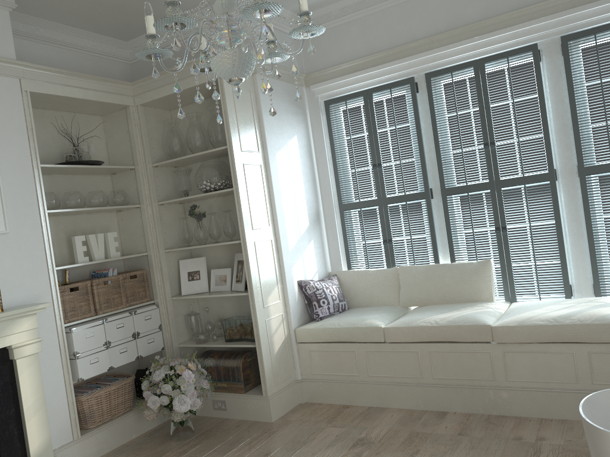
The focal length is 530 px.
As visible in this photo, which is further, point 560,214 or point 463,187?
point 463,187

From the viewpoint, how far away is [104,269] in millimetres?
4208

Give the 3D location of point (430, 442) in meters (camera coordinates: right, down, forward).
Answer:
(0.78, 1.33, 3.28)

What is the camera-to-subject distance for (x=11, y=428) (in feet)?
10.5

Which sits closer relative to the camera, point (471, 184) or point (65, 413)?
point (65, 413)

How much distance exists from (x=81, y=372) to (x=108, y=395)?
337 millimetres

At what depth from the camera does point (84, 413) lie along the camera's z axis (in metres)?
3.79

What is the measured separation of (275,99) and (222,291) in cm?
168

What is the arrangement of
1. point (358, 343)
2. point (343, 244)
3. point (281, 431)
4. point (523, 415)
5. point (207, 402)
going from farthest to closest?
point (343, 244) → point (207, 402) → point (358, 343) → point (281, 431) → point (523, 415)

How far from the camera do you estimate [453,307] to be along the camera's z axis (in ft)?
13.3

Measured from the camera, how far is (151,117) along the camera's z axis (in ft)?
14.9

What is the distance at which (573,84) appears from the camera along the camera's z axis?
12.5 ft

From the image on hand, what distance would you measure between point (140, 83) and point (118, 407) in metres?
2.59

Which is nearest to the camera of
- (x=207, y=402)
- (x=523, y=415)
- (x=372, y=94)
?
(x=523, y=415)

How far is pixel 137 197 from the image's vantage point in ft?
14.7

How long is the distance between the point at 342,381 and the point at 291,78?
2631mm

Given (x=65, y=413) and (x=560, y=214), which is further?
(x=560, y=214)

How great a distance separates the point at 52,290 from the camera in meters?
3.63

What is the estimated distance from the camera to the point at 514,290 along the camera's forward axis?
4139 mm

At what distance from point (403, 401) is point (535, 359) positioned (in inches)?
39.2

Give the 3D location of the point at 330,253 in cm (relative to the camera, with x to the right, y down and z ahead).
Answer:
(24, 24, 498)

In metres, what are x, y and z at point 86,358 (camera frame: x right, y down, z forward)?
(-1.56, 0.93, 3.76)

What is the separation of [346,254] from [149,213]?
5.85 ft
